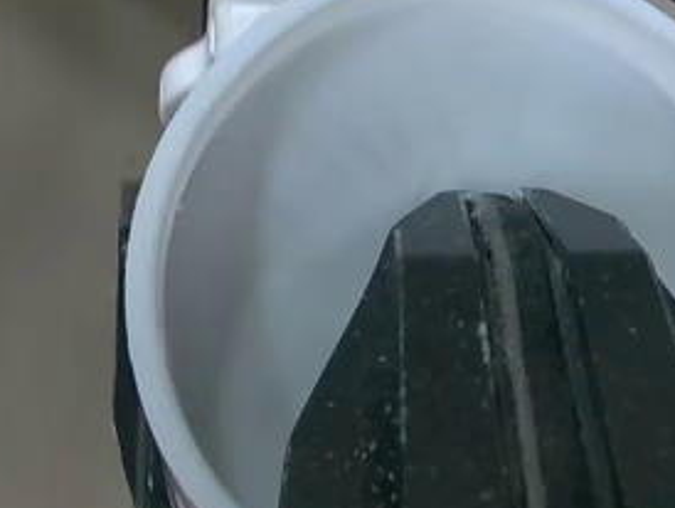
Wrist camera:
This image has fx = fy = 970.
<question>What distance is the point at (469, 314) from the camera at? Answer in a sentence.</question>
<answer>Its depth is about 0.072 m.</answer>
<question>Which is nearer to us in this shot, the point at (360, 252) or the point at (397, 403)? Answer in a sentence.</question>
<answer>It looks like the point at (397, 403) is nearer.</answer>
<question>Guess how far the point at (264, 159) is from the lens. Answer in a sentence.</question>
<answer>The camera is 0.095 m from the point at (264, 159).</answer>
<question>Can you tell how far the point at (264, 149) is from the camera? Answer in a sentence.</question>
<answer>It's about 0.094 m away.</answer>
